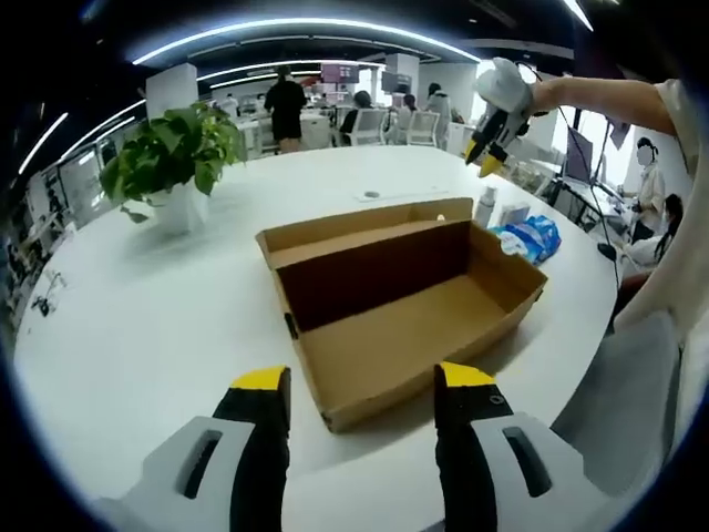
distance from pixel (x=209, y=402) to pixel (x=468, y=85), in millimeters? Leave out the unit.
6482
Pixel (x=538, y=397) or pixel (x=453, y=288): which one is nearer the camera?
pixel (x=538, y=397)
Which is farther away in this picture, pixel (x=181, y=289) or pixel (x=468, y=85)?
pixel (x=468, y=85)
